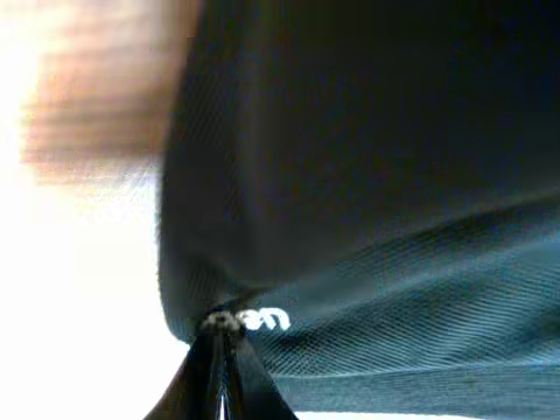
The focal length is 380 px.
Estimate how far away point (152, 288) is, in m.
0.09
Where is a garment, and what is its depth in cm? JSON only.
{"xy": [380, 197], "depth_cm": 8.5}
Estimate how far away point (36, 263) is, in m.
0.09
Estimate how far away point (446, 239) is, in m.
0.09
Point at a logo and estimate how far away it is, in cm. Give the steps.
Pixel: (272, 315)
Opposite edges: (238, 319), (288, 319)
Size in the image = 288 - 238 = 50 px
Physical size ~ 1.4 cm
Depth = focal length * physical size / size in the image = 380 * 1.4 / 50 = 10.6 cm
